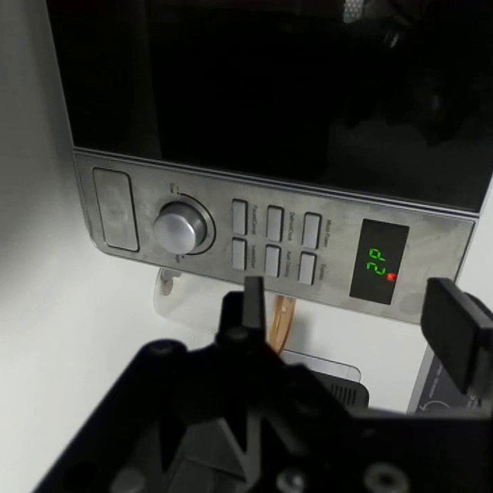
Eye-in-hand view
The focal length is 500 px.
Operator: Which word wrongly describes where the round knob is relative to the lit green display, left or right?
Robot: right
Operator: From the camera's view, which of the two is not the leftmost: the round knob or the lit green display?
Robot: the lit green display
